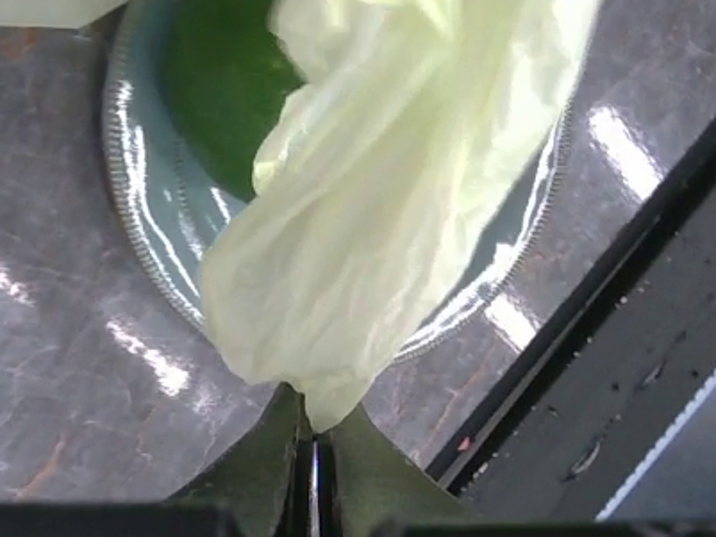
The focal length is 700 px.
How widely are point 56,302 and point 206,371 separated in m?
0.07

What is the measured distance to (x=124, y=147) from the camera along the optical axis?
0.851 feet

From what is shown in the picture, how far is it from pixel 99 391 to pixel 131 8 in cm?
16.0

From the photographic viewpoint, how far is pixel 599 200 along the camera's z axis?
1.320 feet

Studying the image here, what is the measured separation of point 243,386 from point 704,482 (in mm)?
385

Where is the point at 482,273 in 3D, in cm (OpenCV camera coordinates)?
(6.3, 0.3, 35.9)

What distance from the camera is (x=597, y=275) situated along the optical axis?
0.43 m

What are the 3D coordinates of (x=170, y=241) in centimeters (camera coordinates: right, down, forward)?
(-7.6, -1.1, 28.0)

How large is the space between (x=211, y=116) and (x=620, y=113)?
0.25 m

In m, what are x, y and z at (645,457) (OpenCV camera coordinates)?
(0.197, 0.130, 0.484)

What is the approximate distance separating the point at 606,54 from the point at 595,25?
0.67 inches

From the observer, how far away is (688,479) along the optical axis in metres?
0.52

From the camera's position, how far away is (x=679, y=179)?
436 millimetres

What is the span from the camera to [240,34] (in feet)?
0.76

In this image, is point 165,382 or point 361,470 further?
point 165,382

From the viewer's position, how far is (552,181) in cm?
36.4

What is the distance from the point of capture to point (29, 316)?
0.28 meters

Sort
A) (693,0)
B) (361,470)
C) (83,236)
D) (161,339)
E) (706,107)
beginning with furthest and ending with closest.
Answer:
(706,107) → (693,0) → (161,339) → (83,236) → (361,470)

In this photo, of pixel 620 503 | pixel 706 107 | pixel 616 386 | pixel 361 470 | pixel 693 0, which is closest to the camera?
pixel 361 470

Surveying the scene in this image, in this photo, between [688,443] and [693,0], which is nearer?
[693,0]

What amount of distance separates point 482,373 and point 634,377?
12.2 centimetres

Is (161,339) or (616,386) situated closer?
(161,339)

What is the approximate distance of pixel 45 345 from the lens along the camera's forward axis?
28.5 centimetres
